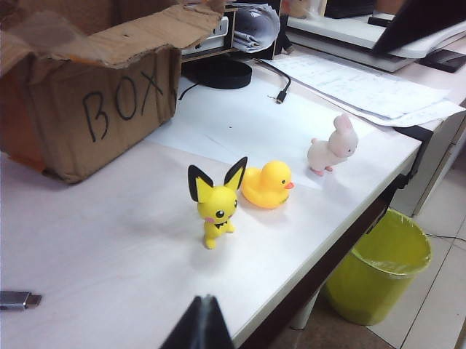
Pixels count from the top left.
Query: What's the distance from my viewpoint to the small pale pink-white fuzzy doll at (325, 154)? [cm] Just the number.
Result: 35.0
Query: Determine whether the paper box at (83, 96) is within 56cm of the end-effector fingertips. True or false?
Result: True.
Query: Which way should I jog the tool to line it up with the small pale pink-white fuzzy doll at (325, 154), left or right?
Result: right
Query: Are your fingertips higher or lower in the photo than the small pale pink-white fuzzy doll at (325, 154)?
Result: Lower.
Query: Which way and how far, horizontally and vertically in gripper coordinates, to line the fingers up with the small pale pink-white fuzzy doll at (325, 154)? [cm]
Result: 9.9 right, then 7.1 down
